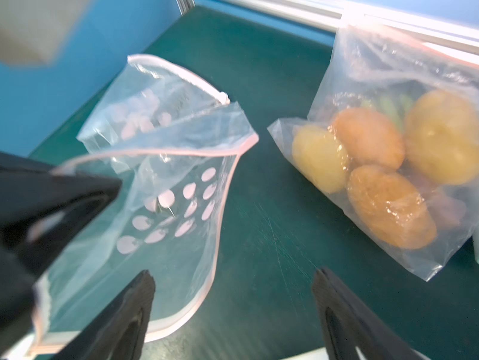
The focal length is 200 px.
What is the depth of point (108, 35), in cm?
46.8
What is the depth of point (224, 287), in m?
0.25
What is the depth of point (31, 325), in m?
0.08
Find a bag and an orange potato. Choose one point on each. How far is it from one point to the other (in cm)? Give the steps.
Bag: pixel (401, 144), depth: about 21.5 cm
Orange potato: pixel (370, 136), depth: about 22.4 cm
Gap across the image: about 2.9 cm
Depth gap = 22.4 - 21.5 = 0.9 cm
Distance = sqrt(gap across the image^2 + depth gap^2) = sqrt(2.9^2 + 0.9^2) = 3.0 cm
